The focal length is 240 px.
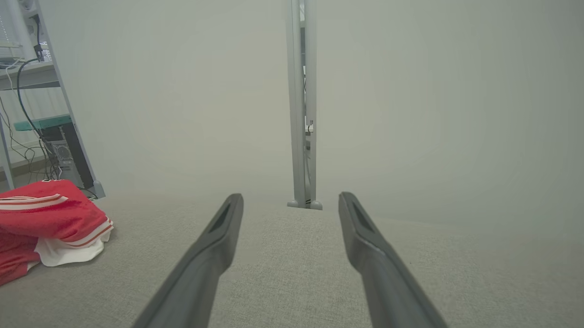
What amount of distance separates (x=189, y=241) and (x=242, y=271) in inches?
4.61

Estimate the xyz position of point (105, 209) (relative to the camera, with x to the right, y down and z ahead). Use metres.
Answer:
(-0.401, 0.098, 0.488)

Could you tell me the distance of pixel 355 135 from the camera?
651 mm

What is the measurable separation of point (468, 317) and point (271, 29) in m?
0.70

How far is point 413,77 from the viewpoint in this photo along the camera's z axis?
0.57 m

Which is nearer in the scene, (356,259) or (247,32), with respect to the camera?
(356,259)

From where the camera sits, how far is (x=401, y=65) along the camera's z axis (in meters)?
0.57

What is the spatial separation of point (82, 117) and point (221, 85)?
651 mm

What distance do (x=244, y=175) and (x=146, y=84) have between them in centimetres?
44.8

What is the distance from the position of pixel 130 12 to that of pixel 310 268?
36.09 inches

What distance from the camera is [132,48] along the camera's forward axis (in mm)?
770

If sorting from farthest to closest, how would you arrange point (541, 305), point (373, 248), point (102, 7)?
1. point (102, 7)
2. point (541, 305)
3. point (373, 248)

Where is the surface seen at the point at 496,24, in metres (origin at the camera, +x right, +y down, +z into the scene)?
(0.423, -0.289, 0.494)

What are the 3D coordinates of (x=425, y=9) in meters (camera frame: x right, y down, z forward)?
(0.292, -0.338, 0.530)

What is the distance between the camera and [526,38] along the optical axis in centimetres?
48.2

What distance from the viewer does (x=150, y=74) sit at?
0.78 m

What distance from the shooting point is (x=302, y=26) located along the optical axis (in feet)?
2.09

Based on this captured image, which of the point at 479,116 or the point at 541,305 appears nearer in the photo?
the point at 541,305

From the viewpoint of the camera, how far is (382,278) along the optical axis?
6.6 centimetres

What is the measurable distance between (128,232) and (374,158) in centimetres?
58.2

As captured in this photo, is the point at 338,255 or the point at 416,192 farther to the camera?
the point at 416,192

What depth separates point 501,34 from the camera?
495 mm

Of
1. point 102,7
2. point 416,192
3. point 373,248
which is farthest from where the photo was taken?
point 102,7
